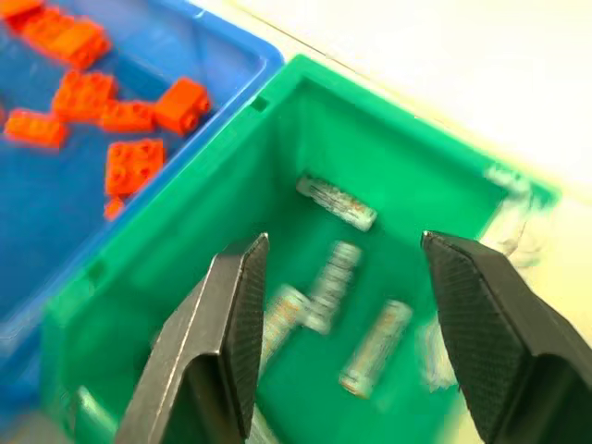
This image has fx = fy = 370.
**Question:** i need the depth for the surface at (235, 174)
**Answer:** I'd say 17.3 cm.

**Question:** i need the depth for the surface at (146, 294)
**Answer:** I'd say 15.5 cm.

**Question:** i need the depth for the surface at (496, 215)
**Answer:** I'd say 15.6 cm.

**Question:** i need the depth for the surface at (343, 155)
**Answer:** I'd say 20.2 cm.

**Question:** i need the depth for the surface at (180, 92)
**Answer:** I'd say 24.6 cm.

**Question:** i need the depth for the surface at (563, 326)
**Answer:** I'd say 6.0 cm.

